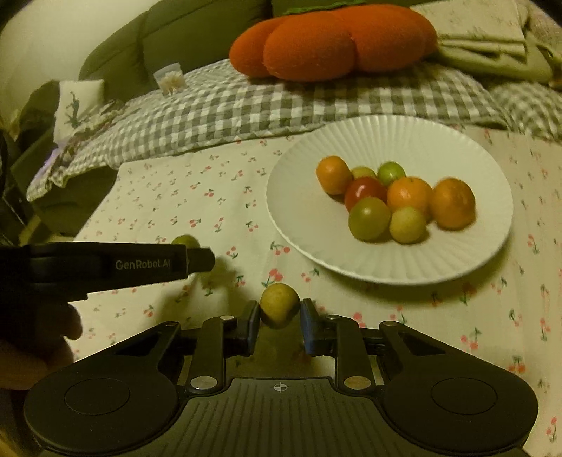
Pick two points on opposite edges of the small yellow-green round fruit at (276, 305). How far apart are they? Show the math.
Physical size: about 2.2 cm
Opposite edges: (263, 322), (291, 288)
Size in pixels = sqrt((291 - 263)^2 + (322 - 288)^2) = 44 px
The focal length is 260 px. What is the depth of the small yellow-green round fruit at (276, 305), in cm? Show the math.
Depth = focal length * physical size / size in pixels = 260 * 2.2 / 44 = 13.0 cm
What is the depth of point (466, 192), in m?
0.144
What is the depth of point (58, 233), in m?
1.035
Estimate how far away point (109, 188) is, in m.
0.531
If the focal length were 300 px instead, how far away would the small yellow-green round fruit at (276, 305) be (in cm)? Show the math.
Depth = focal length * physical size / size in pixels = 300 * 2.2 / 44 = 15.0 cm
